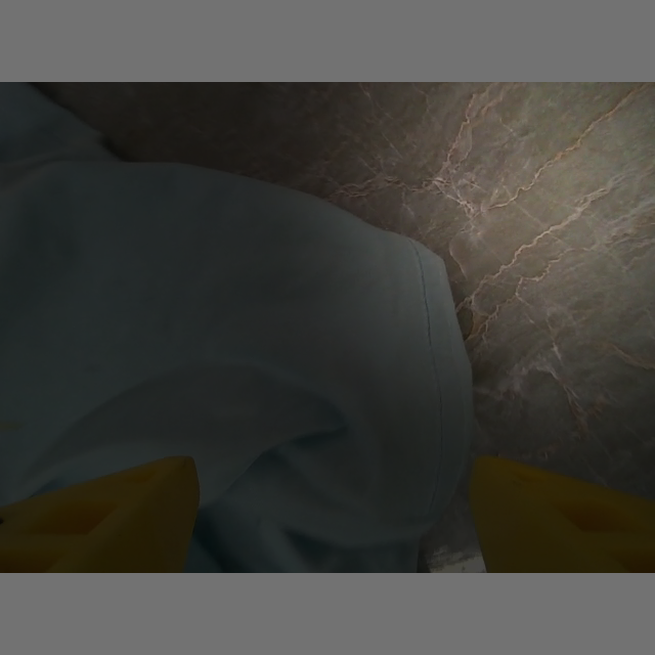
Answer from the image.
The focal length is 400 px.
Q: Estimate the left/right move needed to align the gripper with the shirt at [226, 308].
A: left: 4 centimetres
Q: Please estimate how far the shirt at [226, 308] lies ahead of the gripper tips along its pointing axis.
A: 7 centimetres
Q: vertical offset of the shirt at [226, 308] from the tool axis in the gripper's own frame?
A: up: 1 centimetre
